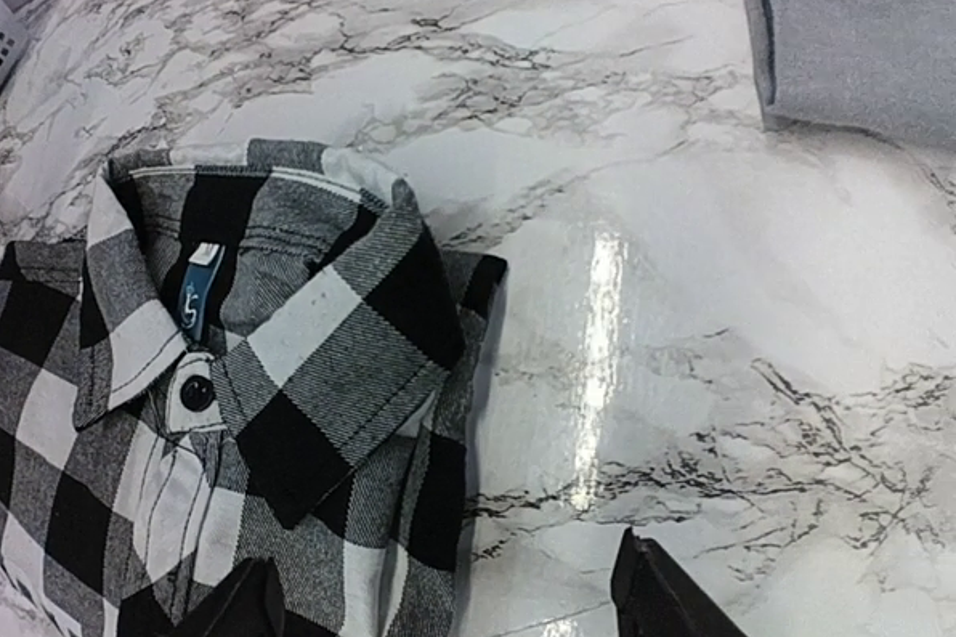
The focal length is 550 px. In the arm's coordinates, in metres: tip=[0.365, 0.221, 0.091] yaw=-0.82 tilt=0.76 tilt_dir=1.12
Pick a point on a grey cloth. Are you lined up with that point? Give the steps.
Grey cloth: at (850, 5)
Going straight down, the gripper lands at: (516, 524)
Offset right in the picture ≈ 0.142 m
Offset up in the picture ≈ 0.162 m
Picture right, in the arm's axes = (cos(yaw), sin(yaw)) = (cos(-0.82), sin(-0.82)) = (0.682, -0.731)
Picture up, in the arm's axes = (-sin(yaw), cos(yaw)) = (0.731, 0.682)
Move = offset right × picture right + offset up × picture up = 0.142 × (0.682, -0.731) + 0.162 × (0.731, 0.682) = (0.215, 0.007) m
New position = tip + move = (0.365, 0.221) + (0.215, 0.007) = (0.580, 0.228) m
Distance to move = √(0.215² + 0.007²) = 0.215 m
Lined up (within 0.02 m)? 0.215 ≥ 0.02, so no
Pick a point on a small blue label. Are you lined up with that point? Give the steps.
Small blue label: at (198, 279)
Going straight down, the gripper lands at: (516, 524)
Offset right in the picture ≈ -0.102 m
Offset up in the picture ≈ 0.083 m
Picture right, in the arm's axes = (cos(yaw), sin(yaw)) = (cos(-0.82), sin(-0.82)) = (0.682, -0.731)
Picture up, in the arm's axes = (-sin(yaw), cos(yaw)) = (0.731, 0.682)
Move = offset right × picture right + offset up × picture up = -0.102 × (0.682, -0.731) + 0.083 × (0.731, 0.682) = (-0.009, 0.131) m
New position = tip + move = (0.365, 0.221) + (-0.009, 0.131) = (0.356, 0.352) m
Distance to move = √((-0.009)² + 0.131²) = 0.131 m
Lined up (within 0.02 m)? 0.131 ≥ 0.02, so no
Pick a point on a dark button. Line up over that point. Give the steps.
Dark button: at (198, 390)
Going straight down, the gripper lands at: (516, 524)
Offset right in the picture ≈ -0.096 m
Offset up in the picture ≈ 0.043 m
Picture right, in the arm's axes = (cos(yaw), sin(yaw)) = (cos(-0.82), sin(-0.82)) = (0.682, -0.731)
Picture up, in the arm's axes = (-sin(yaw), cos(yaw)) = (0.731, 0.682)
Move = offset right × picture right + offset up × picture up = -0.096 × (0.682, -0.731) + 0.043 × (0.731, 0.682) = (-0.034, 0.100) m
New position = tip + move = (0.365, 0.221) + (-0.034, 0.100) = (0.331, 0.321) m
Distance to move = √((-0.034)² + 0.100²) = 0.106 m
Lined up already (within 0.02 m)? 0.106 ≥ 0.02, so no
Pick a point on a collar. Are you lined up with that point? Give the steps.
Collar: at (390, 271)
Going straight down, the gripper lands at: (516, 524)
Offset right in the picture ≈ -0.022 m
Offset up in the picture ≈ 0.073 m
Picture right, in the arm's axes = (cos(yaw), sin(yaw)) = (cos(-0.82), sin(-0.82)) = (0.682, -0.731)
Picture up, in the arm's axes = (-sin(yaw), cos(yaw)) = (0.731, 0.682)
Move = offset right × picture right + offset up × picture up = -0.022 × (0.682, -0.731) + 0.073 × (0.731, 0.682) = (0.038, 0.066) m
New position = tip + move = (0.365, 0.221) + (0.038, 0.066) = (0.403, 0.287) m
Distance to move = √(0.038² + 0.066²) = 0.076 m
Lined up (within 0.02 m)? 0.076 ≥ 0.02, so no
